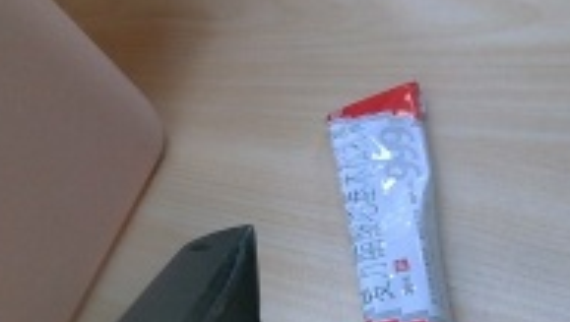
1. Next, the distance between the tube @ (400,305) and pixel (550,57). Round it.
4 in
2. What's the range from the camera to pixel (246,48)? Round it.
Pixel (246,48) sits about 11 in away.
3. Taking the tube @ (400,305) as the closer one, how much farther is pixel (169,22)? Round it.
It's 6 in farther away.
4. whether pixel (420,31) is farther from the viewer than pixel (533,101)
Yes.
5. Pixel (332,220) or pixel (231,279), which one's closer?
I'd say pixel (231,279).
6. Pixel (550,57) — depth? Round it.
That's 8 in.
